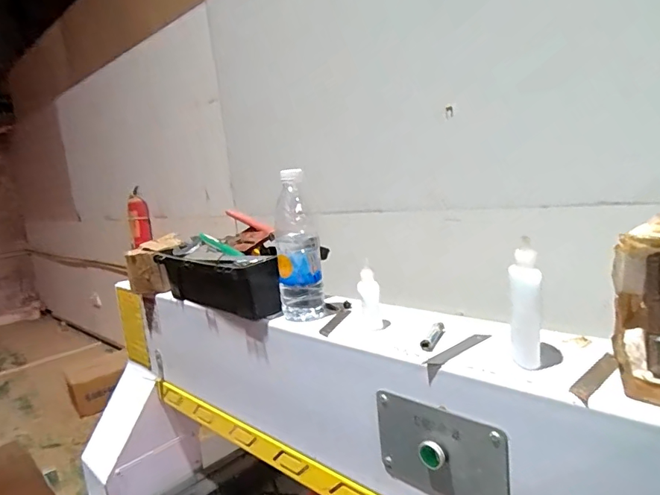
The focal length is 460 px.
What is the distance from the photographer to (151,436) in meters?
0.951

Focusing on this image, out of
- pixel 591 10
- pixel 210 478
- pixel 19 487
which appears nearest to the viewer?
pixel 210 478

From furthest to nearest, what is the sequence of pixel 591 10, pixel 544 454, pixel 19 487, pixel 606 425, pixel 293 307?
1. pixel 19 487
2. pixel 591 10
3. pixel 293 307
4. pixel 544 454
5. pixel 606 425

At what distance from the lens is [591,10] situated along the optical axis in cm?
156.9

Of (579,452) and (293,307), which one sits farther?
(293,307)

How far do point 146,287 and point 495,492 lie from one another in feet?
2.353

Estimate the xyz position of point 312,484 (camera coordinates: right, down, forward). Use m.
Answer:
(-0.027, 0.340, 0.656)

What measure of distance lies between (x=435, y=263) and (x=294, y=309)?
1405mm

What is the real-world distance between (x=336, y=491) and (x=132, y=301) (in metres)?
0.585

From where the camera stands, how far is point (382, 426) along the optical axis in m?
0.543

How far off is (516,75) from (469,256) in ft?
2.240

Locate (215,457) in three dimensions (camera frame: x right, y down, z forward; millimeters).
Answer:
(-269, 494, 1059)

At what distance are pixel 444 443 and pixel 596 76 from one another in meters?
1.626

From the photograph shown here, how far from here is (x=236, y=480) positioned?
976 millimetres

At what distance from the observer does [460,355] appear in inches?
19.56

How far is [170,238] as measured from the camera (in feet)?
3.168

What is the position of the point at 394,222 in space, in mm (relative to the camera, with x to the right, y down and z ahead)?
(294, -114, 2124)

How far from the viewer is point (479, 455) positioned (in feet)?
1.529

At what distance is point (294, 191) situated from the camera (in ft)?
2.130

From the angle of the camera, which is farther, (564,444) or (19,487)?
(19,487)

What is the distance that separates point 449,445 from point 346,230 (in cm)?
173.5

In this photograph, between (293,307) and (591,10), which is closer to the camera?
(293,307)

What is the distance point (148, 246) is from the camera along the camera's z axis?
0.925 m
